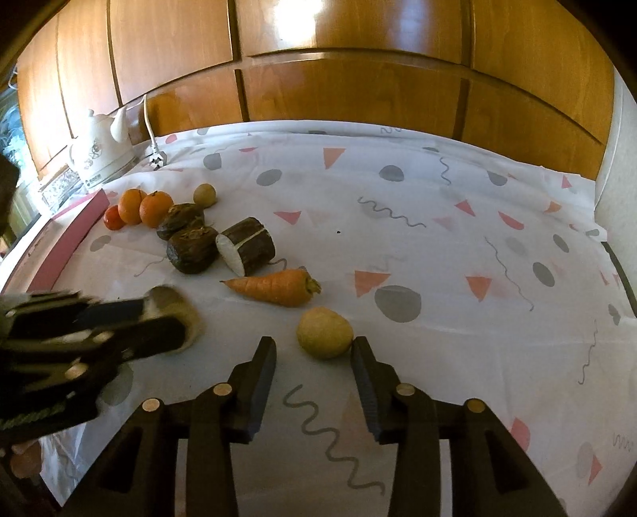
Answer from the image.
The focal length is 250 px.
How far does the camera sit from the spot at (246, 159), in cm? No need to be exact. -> 27 centimetres
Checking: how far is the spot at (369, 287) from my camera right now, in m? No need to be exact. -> 0.15 metres
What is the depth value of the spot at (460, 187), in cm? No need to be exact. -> 23 centimetres
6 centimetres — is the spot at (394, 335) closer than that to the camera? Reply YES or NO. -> NO
